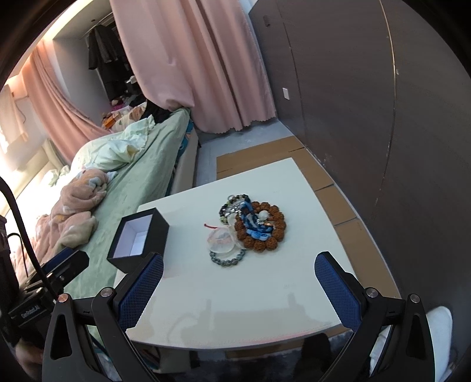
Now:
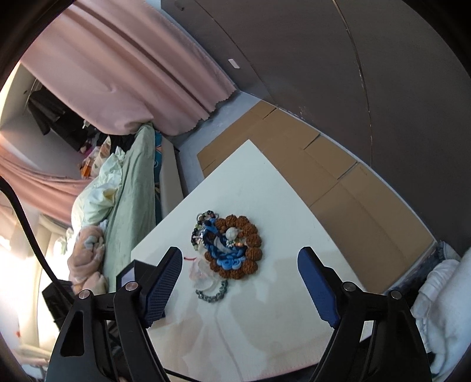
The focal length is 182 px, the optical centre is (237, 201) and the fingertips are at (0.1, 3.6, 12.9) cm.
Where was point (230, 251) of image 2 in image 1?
[259, 227]
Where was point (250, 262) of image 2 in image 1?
[274, 239]
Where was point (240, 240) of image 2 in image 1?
[269, 222]
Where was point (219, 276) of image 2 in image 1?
[241, 245]
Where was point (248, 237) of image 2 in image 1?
[278, 221]
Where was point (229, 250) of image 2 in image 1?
[258, 226]
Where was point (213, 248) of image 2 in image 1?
[247, 220]
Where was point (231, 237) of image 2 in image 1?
[263, 217]
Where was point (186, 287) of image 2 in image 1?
[200, 248]
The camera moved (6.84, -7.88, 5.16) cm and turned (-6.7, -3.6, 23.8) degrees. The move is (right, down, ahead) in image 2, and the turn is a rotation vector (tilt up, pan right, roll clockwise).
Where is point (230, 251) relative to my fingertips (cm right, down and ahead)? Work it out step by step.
Same point in image 1: (259, 227)
Lens distortion: small
With the camera's turn undone = (259, 227) rotated by (6.7, 3.6, -23.8) degrees = (275, 193)
Disparity in y = 193 - 251 = -58 px
Pixels from centre = 193 - 201 = -8 px
Depth = (focal length · move down - pixels from centre · move ahead) / disparity = (182 · (-7.88) - (-8) · 5.16) / (-58) = (-1434.16 - (-41.28)) / (-58) = -1392.88 / (-58) = 24.0 cm
Right of the camera = (x - centre x) · depth / focal length = (230 - 237) · 24.0 / 182 = -0.9 cm
Down from the camera = (y - centre y) · depth / focal length = (251 - 201) · 24.0 / 182 = 6.6 cm
From the fingertips = (right, down, depth) - fingertips = (-0.9, 6.6, 24.0) - (0.1, 3.6, 12.9) = (-1.0, 3.0, 11.1) cm
Is that point where the fingertips would close? no
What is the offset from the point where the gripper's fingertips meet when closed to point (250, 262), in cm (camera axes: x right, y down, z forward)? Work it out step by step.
Same point in image 1: (274, 239)
Lens distortion: small
With the camera's turn undone = (274, 239) rotated by (6.7, 3.6, -23.8) degrees = (293, 198)
Disparity in y = 198 - 262 = -64 px
Pixels from centre = 198 - 201 = -3 px
Depth = (focal length · move down - pixels from centre · move ahead) / disparity = (182 · (-7.88) - (-3) · 5.16) / (-64) = (-1434.16 - (-15.48)) / (-64) = -1418.68 / (-64) = 22.2 cm
Right of the camera ≈ 1.7 cm
Down from the camera ≈ 7.8 cm
From the fingertips = (right, down, depth) - fingertips = (1.7, 7.8, 22.2) - (0.1, 3.6, 12.9) = (1.6, 4.2, 9.3) cm
Is that point where the fingertips would close? no
